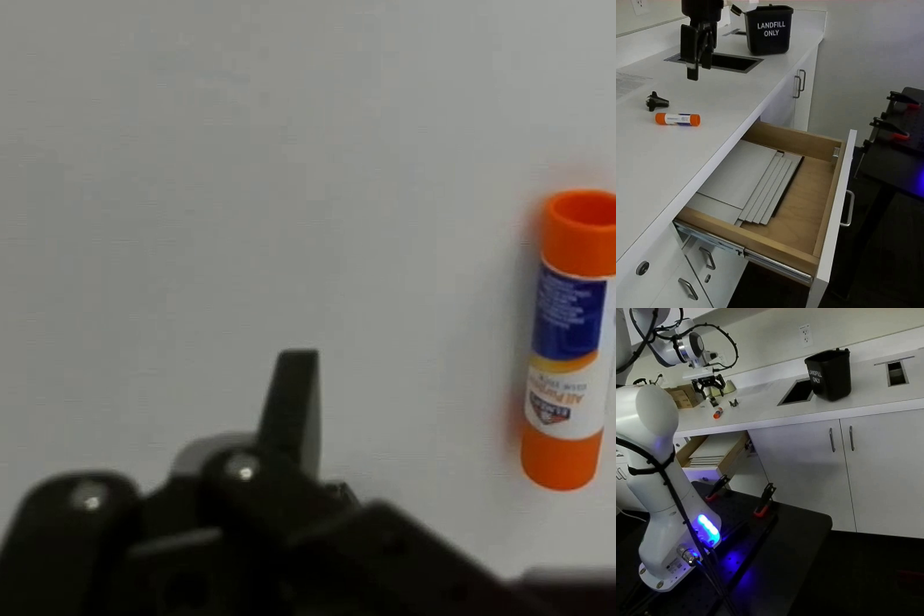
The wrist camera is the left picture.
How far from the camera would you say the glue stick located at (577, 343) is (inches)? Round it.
10 inches
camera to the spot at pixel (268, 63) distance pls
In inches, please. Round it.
9 inches
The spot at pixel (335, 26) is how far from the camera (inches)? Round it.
9 inches
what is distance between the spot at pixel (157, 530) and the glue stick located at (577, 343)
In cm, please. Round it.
17 centimetres
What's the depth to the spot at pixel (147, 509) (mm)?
115 millimetres
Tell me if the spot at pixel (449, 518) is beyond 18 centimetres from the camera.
Yes
